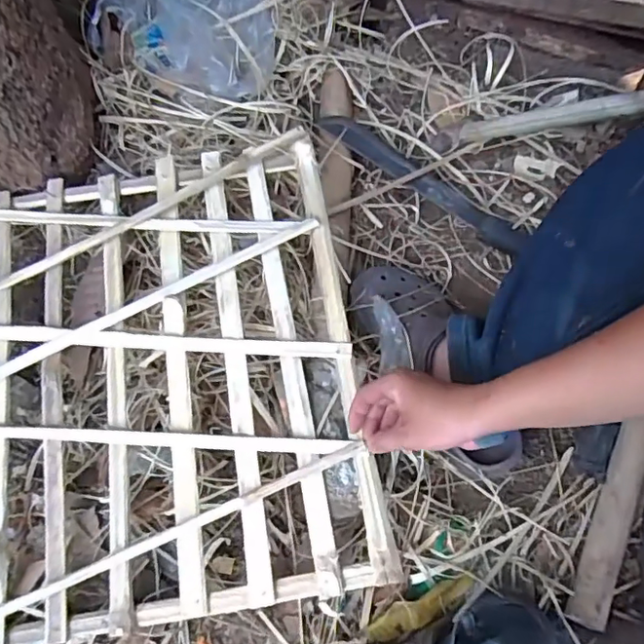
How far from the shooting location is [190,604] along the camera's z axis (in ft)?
1.658

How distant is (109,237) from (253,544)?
0.379m

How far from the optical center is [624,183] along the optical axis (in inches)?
19.46

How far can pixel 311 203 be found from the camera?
0.643m

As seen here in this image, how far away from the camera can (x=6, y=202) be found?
2.207 feet

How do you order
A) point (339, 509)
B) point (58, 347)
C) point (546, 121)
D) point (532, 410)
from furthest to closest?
1. point (546, 121)
2. point (58, 347)
3. point (339, 509)
4. point (532, 410)

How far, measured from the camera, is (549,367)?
1.342 ft

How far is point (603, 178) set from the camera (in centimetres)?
51.5

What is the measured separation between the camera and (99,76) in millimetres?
772

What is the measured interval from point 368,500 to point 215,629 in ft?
0.677

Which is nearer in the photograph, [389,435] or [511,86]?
[389,435]

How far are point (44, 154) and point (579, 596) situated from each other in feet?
2.541

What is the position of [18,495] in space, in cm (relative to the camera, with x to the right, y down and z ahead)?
(-32.6, 18.7, 59.4)

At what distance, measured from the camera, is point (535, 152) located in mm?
812

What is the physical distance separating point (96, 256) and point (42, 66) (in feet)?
0.697

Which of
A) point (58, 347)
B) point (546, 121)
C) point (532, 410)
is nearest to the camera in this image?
point (532, 410)

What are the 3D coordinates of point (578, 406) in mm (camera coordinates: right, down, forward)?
(188, 63, 398)

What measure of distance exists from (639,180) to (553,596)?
0.416 metres

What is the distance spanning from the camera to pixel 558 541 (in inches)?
22.53

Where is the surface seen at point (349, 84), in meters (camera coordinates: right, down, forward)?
(0.041, -0.345, 0.814)

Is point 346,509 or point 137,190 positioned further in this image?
point 137,190

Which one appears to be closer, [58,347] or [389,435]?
[389,435]

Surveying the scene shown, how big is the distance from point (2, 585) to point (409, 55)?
85.4cm
